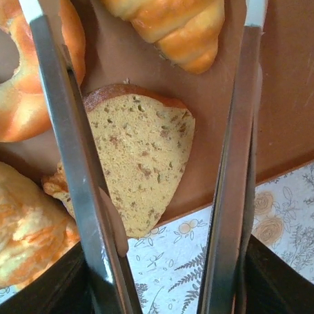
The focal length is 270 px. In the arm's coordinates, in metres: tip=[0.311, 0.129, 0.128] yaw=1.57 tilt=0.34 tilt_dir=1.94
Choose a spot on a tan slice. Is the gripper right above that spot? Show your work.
Tan slice: pixel (146, 162)
Where the gripper would land: (166, 240)
Gap right in the picture ≈ 0.016 m (as if seen from straight overhead; perspective puts the point's pixel left of the landing spot)
Gap up in the picture ≈ -0.008 m (as if seen from straight overhead; perspective puts the point's pixel above the landing spot)
Picture right, in the arm's axes = (cos(yaw), sin(yaw)) = (cos(1.57), sin(1.57)) = (0.001, 1.000)
Picture up, in the arm's axes = (-sin(yaw), cos(yaw)) = (-1.000, 0.001)
Move = gap right × picture right + gap up × picture up = 0.016 × (0.001, 1.000) + (-0.008) × (-1.000, 0.001) = (0.008, 0.016) m
Goal = tip + move = (0.311, 0.129) + (0.008, 0.016) = (0.319, 0.145) m
Length of the move = √(0.008² + 0.016²) = 0.018 m
Lined up (within 0.02 m)? 0.018 < 0.02, so yes
